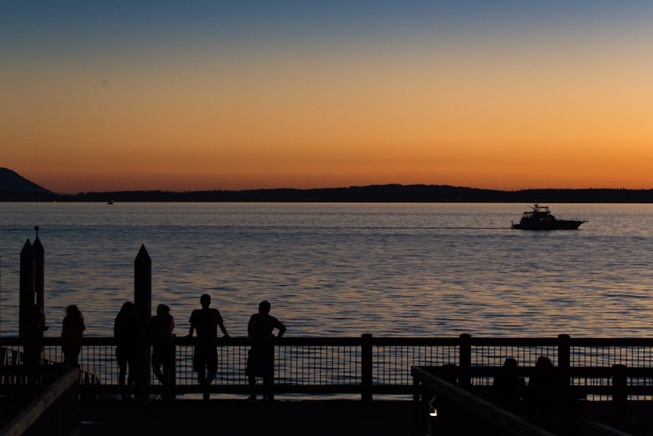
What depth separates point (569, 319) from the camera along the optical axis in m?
51.1

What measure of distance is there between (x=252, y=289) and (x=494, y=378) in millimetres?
55519

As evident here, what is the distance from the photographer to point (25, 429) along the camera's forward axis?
8811 millimetres

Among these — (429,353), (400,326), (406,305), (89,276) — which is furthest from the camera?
(89,276)

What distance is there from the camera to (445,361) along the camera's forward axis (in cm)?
2929

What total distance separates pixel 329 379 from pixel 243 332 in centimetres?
1662

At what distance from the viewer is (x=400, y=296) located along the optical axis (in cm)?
6278

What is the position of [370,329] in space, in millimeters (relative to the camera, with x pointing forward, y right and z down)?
(44780, 1986, 5025)

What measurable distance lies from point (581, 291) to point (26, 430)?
64896 mm

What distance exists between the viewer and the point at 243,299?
59.0 metres

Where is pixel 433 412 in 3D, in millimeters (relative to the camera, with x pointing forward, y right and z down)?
(11750, 1266, 2308)

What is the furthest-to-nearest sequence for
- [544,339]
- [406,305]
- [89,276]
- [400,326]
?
[89,276]
[406,305]
[400,326]
[544,339]

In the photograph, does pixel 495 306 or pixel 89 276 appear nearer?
pixel 495 306

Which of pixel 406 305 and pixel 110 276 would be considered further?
pixel 110 276

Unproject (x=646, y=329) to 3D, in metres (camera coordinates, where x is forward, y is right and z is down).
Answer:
(47.47, 15.28, 5.31)

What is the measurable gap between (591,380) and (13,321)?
29335mm

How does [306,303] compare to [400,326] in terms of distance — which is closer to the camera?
[400,326]

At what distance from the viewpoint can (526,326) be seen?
4774cm

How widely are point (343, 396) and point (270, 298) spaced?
3634cm

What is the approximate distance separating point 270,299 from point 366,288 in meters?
11.0

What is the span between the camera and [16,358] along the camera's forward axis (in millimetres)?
23377

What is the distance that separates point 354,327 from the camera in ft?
149

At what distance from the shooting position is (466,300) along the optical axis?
6086cm
